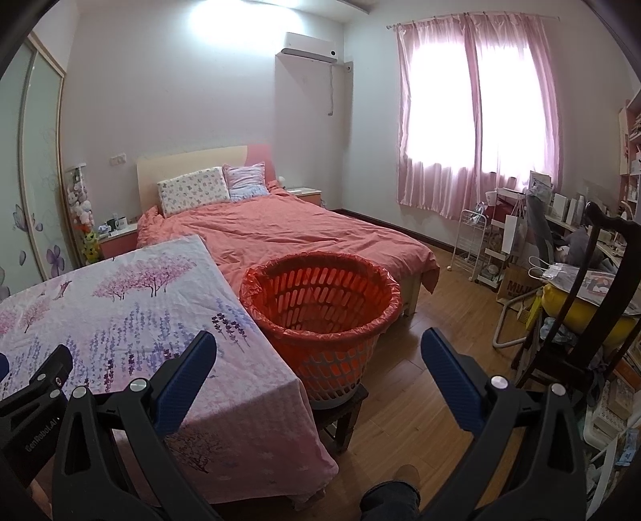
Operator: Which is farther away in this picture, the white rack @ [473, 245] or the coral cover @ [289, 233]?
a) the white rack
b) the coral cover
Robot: a
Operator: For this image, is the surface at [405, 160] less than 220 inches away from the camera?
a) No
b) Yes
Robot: b
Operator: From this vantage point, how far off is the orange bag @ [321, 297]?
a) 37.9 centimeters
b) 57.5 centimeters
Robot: b
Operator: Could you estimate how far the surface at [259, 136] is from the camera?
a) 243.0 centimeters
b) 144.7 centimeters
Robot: a
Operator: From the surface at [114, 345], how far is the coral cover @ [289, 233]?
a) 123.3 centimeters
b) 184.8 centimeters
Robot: a
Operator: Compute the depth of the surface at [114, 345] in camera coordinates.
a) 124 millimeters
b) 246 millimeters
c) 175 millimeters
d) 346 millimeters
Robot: b
